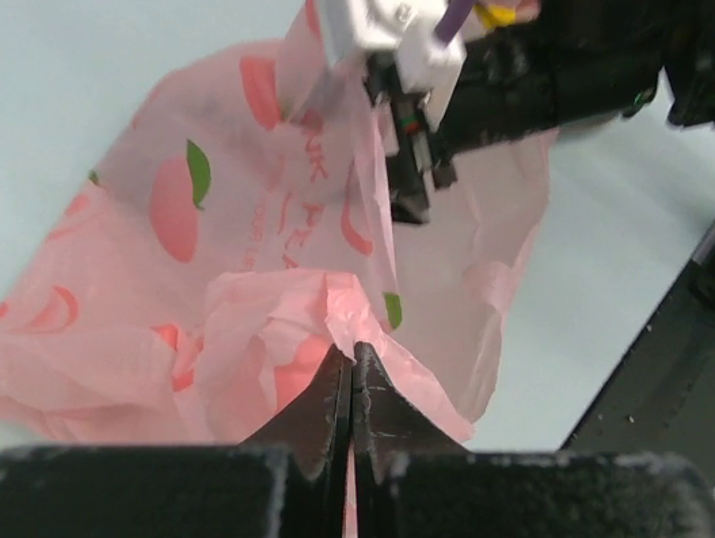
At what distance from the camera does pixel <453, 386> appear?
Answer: 391 millimetres
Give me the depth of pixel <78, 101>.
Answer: 464 millimetres
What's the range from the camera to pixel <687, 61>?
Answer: 250 millimetres
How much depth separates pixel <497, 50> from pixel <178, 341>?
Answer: 112 millimetres
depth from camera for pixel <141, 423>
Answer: 360 millimetres
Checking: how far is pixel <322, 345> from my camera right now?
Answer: 151 millimetres
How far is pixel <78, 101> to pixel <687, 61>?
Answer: 454 millimetres
